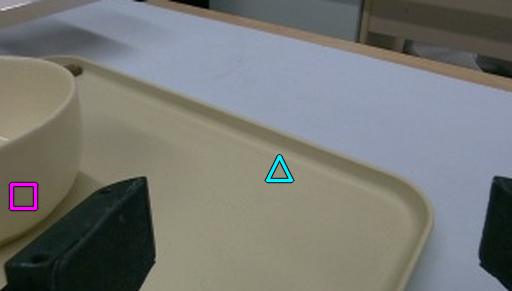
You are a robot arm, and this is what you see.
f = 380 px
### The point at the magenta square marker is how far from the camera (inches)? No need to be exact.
7 inches

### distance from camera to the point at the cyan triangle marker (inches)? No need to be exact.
10 inches

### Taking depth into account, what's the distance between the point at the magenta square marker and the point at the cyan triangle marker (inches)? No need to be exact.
6 inches

